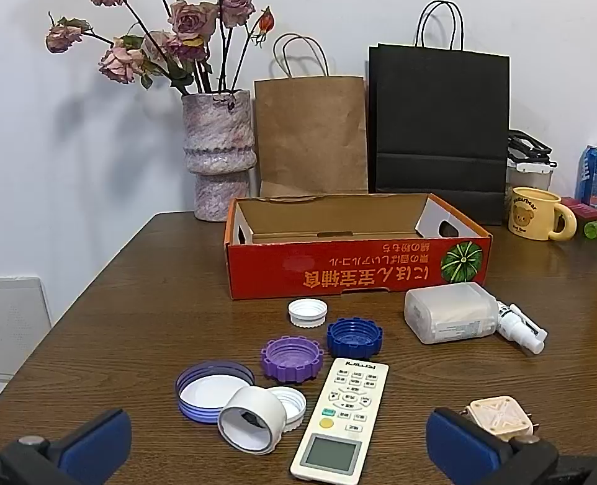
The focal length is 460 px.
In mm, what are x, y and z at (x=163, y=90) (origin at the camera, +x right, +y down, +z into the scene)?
(-264, -310, 866)

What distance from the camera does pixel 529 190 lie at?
2.615 feet

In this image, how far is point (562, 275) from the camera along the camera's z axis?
60.4 cm

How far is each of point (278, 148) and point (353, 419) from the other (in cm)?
62.3

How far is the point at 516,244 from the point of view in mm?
727

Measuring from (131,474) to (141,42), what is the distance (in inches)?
27.90

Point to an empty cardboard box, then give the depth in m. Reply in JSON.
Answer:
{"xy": [358, 245], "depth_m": 0.524}

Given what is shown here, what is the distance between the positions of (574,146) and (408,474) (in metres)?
0.89

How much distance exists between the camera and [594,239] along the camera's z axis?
0.76 meters

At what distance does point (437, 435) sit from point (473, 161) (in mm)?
753

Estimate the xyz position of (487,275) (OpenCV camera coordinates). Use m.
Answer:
(0.261, 0.041, 0.602)

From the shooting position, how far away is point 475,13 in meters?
0.80

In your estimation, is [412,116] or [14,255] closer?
[412,116]

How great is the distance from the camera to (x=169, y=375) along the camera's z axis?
0.39m

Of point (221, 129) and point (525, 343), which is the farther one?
point (221, 129)

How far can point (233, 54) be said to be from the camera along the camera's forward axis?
2.766ft

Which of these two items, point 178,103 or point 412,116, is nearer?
point 412,116

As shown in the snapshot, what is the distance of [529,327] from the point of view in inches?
16.51
